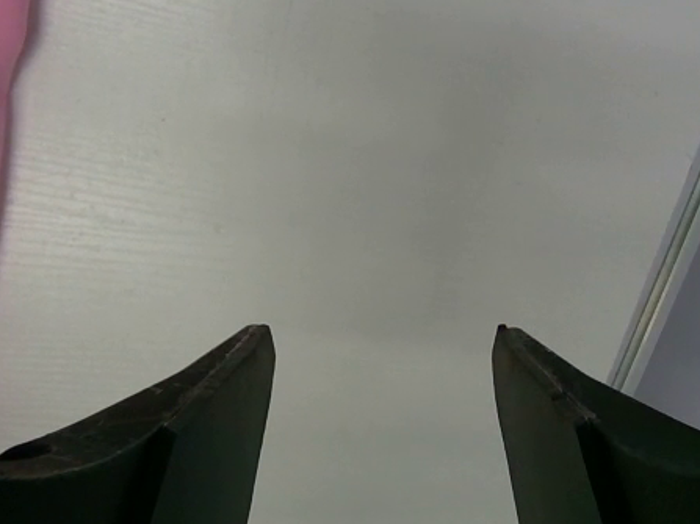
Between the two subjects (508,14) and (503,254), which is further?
(503,254)

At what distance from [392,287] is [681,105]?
0.160 metres

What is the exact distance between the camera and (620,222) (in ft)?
0.974

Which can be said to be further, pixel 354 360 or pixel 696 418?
pixel 696 418

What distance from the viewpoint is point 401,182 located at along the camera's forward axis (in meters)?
0.271

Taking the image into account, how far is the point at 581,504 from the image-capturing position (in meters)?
0.079

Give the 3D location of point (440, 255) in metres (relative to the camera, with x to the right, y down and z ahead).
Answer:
(0.043, -0.003, 0.288)

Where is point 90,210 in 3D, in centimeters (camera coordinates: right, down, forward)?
(-10.6, -2.1, 25.5)

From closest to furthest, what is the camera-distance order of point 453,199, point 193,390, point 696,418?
point 193,390, point 453,199, point 696,418

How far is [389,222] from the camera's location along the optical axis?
0.911 ft

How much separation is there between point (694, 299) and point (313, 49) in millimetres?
258

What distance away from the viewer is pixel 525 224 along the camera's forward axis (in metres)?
0.289

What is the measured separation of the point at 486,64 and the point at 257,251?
0.415ft

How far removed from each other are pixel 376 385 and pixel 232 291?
87 mm

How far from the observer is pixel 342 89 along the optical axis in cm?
25.2

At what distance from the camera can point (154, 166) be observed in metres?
0.253

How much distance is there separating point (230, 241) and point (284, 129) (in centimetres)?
5.4

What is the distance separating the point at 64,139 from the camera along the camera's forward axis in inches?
9.58

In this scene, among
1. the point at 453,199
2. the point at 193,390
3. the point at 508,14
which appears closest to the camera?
the point at 193,390

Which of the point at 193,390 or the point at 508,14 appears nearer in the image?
the point at 193,390

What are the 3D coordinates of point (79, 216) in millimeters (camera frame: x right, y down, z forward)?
(-110, -19, 255)

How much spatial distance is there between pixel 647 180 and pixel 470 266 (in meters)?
0.096

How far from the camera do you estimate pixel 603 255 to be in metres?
0.302
